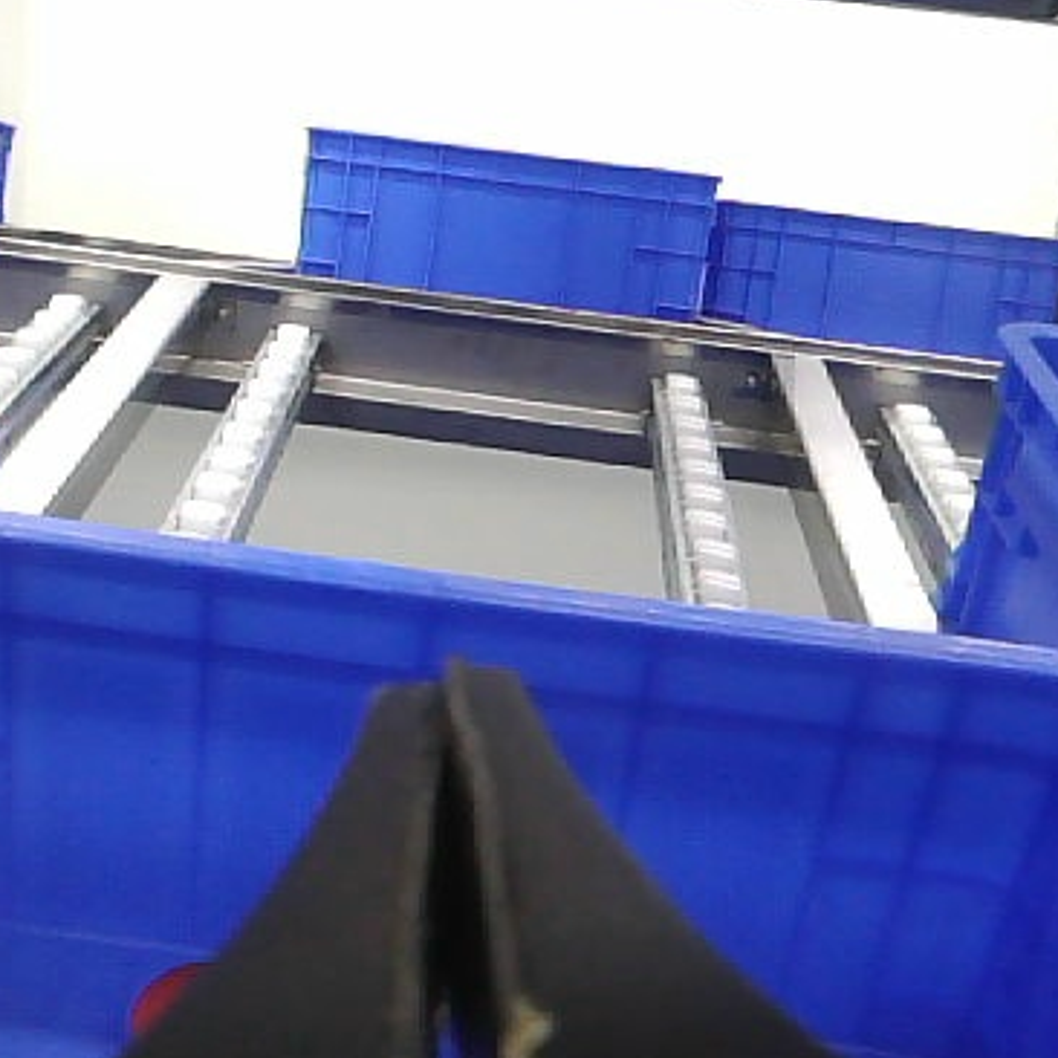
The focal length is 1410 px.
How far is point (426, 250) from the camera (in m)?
1.29
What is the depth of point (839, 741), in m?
0.42
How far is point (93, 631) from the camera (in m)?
0.43
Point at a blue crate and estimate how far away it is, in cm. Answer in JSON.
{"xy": [585, 235], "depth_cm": 128.5}
